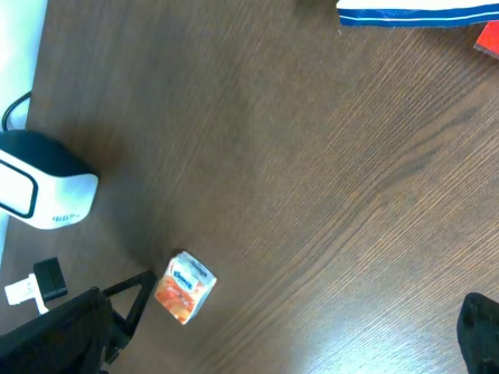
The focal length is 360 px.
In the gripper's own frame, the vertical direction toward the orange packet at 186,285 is down.
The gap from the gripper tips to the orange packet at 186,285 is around 14.2 in.
